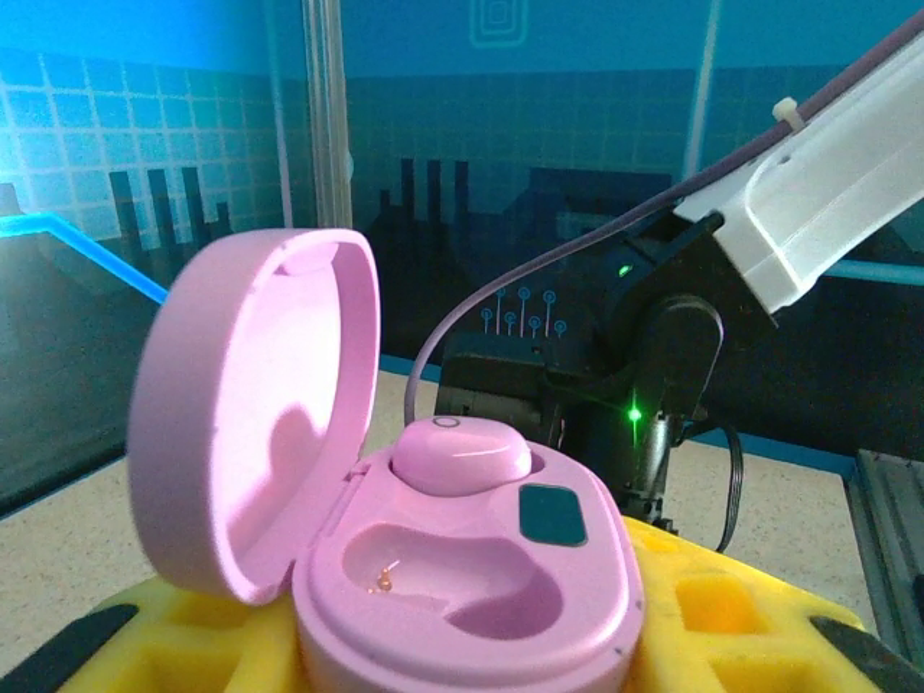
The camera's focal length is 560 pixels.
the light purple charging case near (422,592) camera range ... 6.4 cm
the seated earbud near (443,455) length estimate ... 2.0 cm
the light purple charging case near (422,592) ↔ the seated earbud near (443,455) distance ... 2.0 cm
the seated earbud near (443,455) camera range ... 8.0 cm
